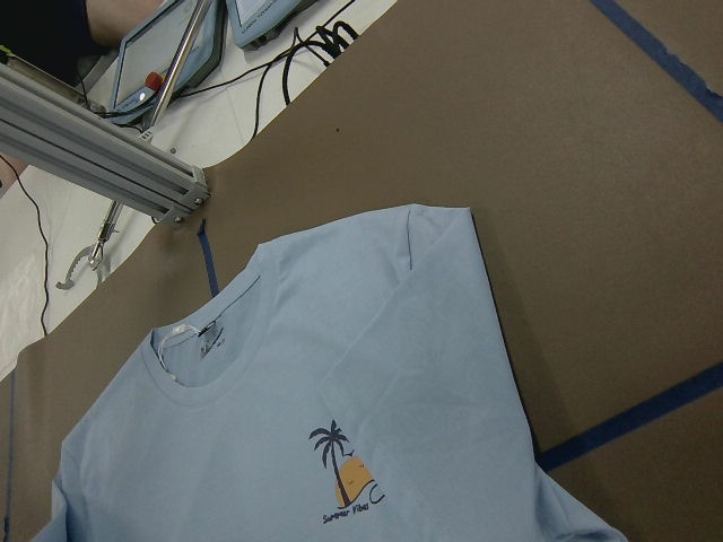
From where this photo was taken, how far away is the point at (410, 353) in m? Leave out the unit. 0.355
Give me the depth of the point at (604, 449). Answer in m. Leave out the unit. 0.274
From the camera, how far is the point at (604, 53) in m? Leave out the unit. 0.344
Taking depth into account, what's the distance between the point at (604, 449) and the point at (11, 202) in m? Leave out the unit. 1.377
